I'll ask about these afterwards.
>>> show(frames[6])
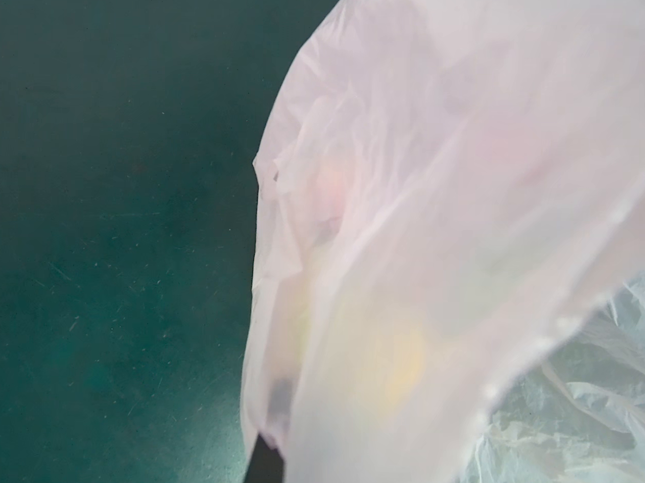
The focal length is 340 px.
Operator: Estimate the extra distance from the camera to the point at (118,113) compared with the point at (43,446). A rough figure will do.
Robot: 3 cm.
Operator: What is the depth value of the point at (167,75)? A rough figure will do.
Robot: 25 cm.
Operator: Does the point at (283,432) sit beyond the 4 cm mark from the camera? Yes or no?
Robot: Yes.
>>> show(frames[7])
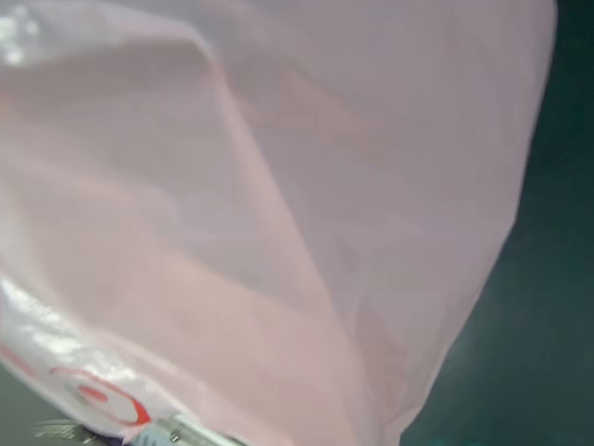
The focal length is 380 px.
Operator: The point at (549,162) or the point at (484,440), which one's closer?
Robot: The point at (549,162).
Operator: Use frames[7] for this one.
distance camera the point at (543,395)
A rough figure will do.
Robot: 24 cm.
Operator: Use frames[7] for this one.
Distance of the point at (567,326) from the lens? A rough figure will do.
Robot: 23 cm.
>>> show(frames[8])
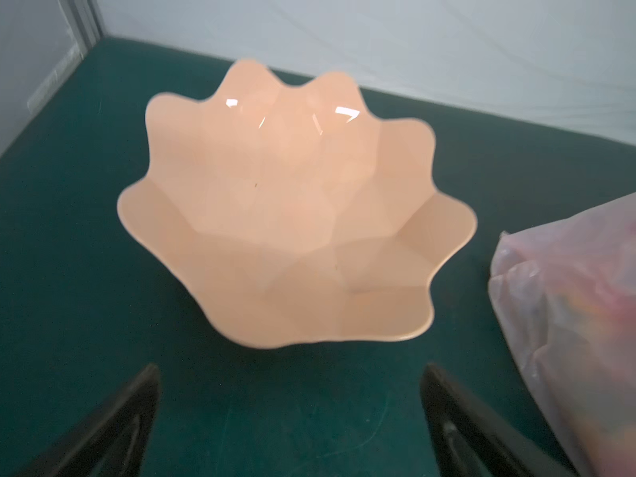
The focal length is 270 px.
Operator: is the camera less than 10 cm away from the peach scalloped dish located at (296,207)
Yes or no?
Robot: No.
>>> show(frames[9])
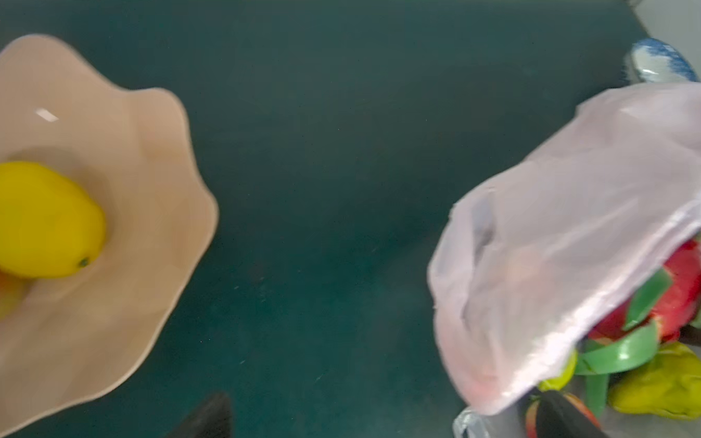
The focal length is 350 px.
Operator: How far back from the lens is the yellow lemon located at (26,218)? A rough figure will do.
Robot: 24 cm.
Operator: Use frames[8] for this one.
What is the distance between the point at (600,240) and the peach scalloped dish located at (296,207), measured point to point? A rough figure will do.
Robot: 24 cm.
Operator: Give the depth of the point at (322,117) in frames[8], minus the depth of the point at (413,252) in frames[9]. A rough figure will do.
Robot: -7 cm.
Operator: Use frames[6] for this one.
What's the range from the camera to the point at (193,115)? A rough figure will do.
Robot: 25 cm.
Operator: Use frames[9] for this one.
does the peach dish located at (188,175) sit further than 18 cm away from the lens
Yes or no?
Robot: Yes.
